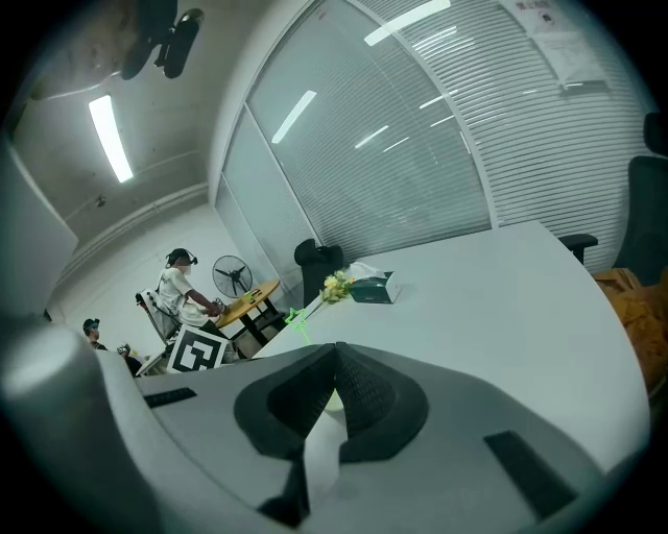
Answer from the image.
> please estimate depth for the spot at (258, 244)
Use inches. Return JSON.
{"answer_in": 78.3}
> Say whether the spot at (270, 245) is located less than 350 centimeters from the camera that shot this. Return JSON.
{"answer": true}
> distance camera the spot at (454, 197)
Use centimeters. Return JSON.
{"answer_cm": 56.9}
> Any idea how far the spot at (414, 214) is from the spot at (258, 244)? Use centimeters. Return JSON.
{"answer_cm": 190.7}
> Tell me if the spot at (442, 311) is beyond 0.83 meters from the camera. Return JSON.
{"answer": false}
